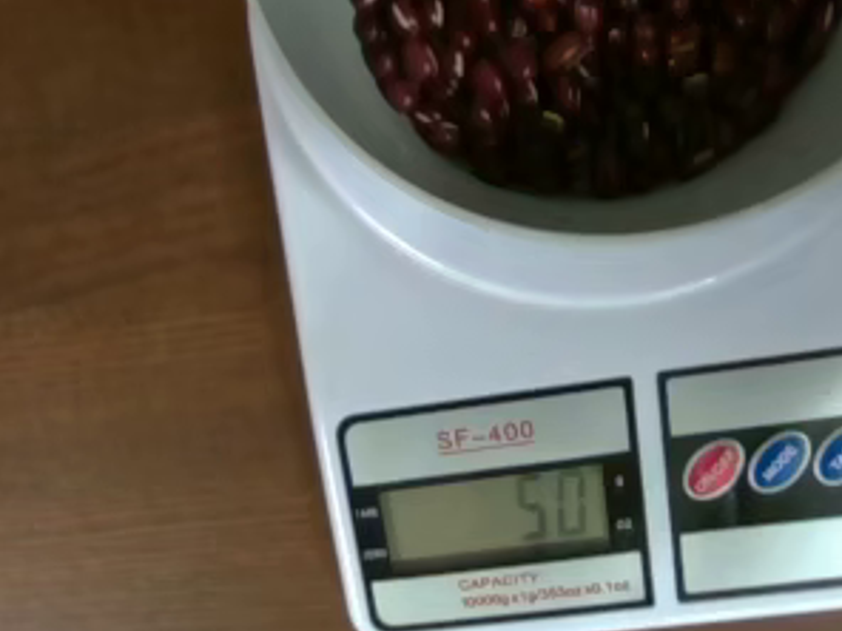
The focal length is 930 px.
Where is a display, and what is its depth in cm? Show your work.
Pixel: (521, 513)
Edges: (388, 534), (605, 507)
Size in the image = √((605 − 388)² + (534 − 507)²) = 219 px
Actual size ≈ 5.2 cm
Distance = focal length × actual size / size in the image = 930 × 5.2 / 219 = 22.1 cm
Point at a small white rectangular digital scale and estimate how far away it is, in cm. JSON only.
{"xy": [667, 453], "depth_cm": 21.0}
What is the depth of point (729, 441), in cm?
20.8
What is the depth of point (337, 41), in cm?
17.2
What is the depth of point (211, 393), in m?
0.243
